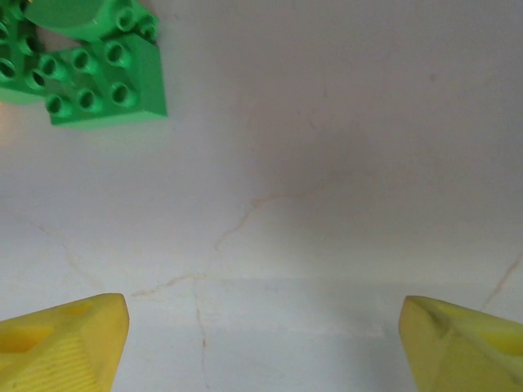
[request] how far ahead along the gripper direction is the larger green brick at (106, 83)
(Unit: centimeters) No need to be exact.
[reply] I'd say 7 centimeters.
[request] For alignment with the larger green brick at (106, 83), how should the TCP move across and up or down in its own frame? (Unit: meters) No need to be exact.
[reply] To center the larger green brick at (106, 83) on the tool axis, the gripper moves 0.07 meters to the left and 0.05 meters up.
